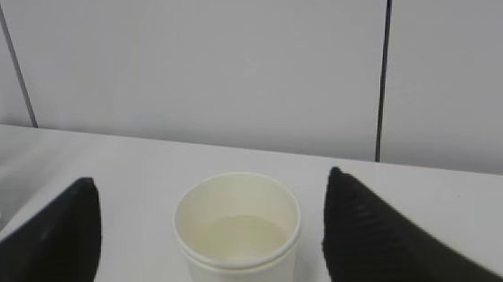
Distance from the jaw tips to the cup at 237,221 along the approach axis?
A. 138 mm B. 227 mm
A.
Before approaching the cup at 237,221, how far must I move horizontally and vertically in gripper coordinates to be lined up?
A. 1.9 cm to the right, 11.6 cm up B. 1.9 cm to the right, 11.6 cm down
B.
